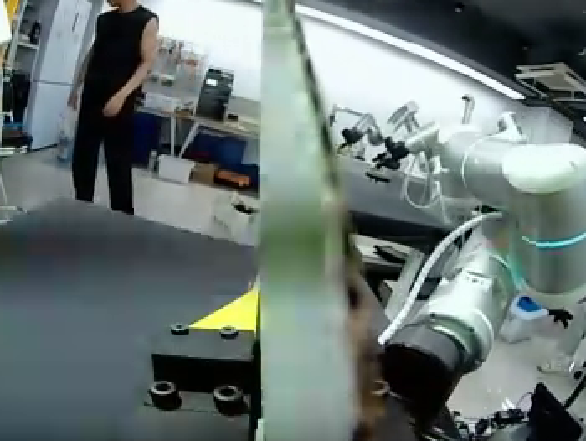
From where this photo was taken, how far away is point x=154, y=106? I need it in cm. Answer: The depth is 393.4 cm.
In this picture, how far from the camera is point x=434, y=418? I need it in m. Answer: It's 0.263 m away.
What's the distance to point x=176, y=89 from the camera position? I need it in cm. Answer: Roughly 431.3 cm from the viewpoint.
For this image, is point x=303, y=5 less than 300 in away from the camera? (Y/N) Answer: Y
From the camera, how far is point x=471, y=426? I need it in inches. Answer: Roughly 47.4 in from the viewpoint.
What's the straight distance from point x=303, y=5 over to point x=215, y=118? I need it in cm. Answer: They're about 191.9 cm apart.
